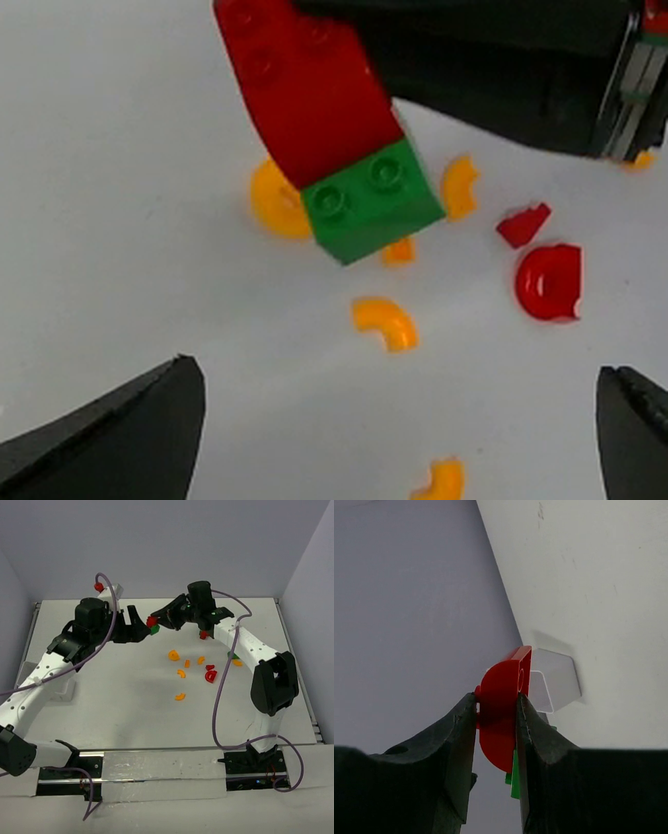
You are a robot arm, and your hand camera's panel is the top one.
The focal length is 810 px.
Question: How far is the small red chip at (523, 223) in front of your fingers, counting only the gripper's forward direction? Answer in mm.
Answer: Looks like 272mm.

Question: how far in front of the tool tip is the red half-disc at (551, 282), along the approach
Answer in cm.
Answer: 24.2cm more.

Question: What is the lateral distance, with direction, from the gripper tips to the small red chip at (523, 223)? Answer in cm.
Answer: Approximately 6.2cm right.

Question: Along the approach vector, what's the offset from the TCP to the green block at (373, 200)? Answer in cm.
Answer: That'd be 6.0cm.

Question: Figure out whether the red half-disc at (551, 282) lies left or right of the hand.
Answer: Right, that's it.

